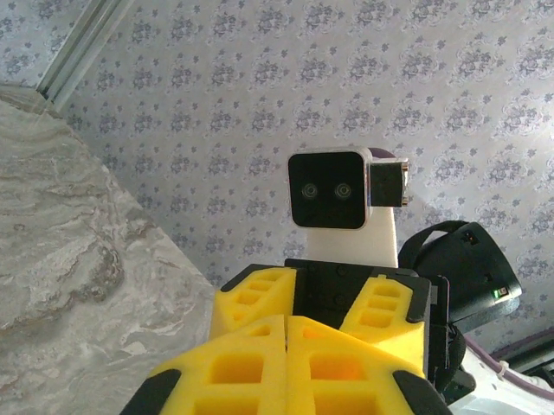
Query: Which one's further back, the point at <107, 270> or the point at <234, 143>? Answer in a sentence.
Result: Ranking the point at <107, 270> and the point at <234, 143> by depth, the farther comes out as the point at <234, 143>.
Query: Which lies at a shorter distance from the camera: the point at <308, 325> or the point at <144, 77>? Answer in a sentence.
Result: When the point at <308, 325> and the point at <144, 77> are compared by distance to the camera, the closer is the point at <308, 325>.
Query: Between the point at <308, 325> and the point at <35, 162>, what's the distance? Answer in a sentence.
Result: The distance separating the point at <308, 325> and the point at <35, 162> is roughly 637 millimeters.
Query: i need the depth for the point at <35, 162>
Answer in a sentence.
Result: Looking through the camera, the point at <35, 162> is about 561 millimeters away.
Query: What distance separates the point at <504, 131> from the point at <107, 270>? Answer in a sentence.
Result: Going straight from the point at <504, 131> to the point at <107, 270> covers 685 millimeters.
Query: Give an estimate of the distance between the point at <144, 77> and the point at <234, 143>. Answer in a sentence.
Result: The point at <144, 77> and the point at <234, 143> are 222 millimeters apart.
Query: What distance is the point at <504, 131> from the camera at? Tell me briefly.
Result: The point at <504, 131> is at a depth of 558 millimeters.
